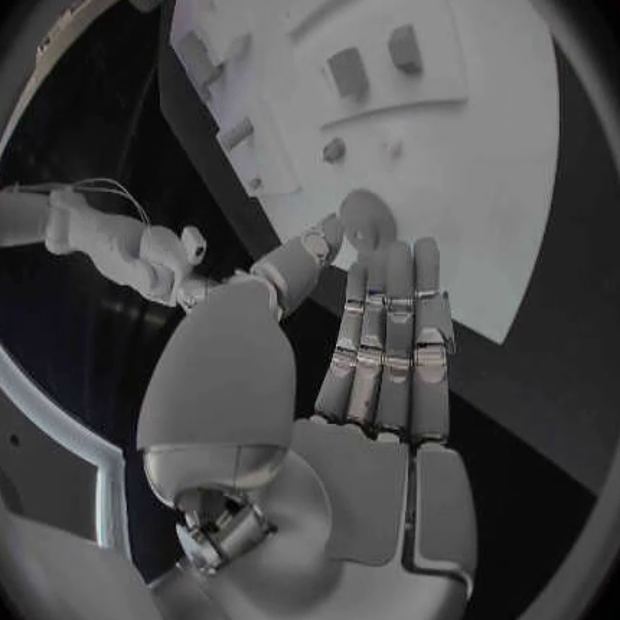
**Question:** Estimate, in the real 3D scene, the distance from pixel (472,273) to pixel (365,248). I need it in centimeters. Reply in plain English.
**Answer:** The 3D distance between pixel (472,273) and pixel (365,248) comes to 10 centimeters.

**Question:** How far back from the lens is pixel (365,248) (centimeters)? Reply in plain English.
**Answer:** From where the picture was taken, pixel (365,248) is about 19 centimeters away.

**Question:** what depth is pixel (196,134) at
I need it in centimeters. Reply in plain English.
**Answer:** The z-distance from the camera to pixel (196,134) is 32 centimeters.

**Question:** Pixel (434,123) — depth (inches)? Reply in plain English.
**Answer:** The camera sees pixel (434,123) at a depth of 3 inches.

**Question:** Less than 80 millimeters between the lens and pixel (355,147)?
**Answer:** no

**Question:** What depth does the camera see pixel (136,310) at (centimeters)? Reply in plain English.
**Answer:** From the lens, pixel (136,310) is about 89 centimeters away.

